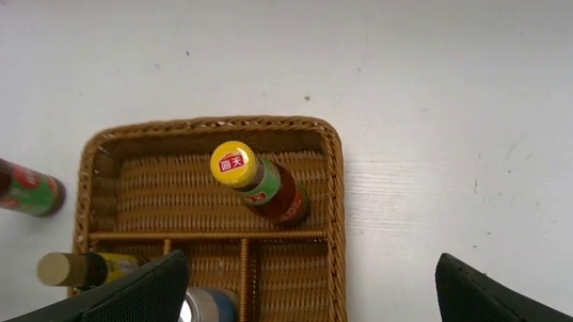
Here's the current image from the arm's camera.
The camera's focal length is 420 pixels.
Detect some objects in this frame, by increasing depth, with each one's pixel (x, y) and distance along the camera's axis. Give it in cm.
yellow capped sauce bottle: [266, 187], 34.2 cm
clear spice jar: [92, 269], 37.0 cm

